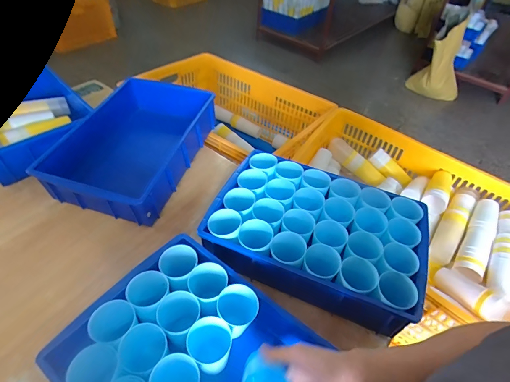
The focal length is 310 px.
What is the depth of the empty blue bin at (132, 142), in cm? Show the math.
Endpoints: (162, 82), (83, 208)
Physical size ≈ 37.6 cm
Size in pixels = √((162 − 83)² + (208 − 82)²) = 149 px
Depth = focal length × physical size ÷ size in pixels = 310 × 37.6 ÷ 149 = 78.2 cm
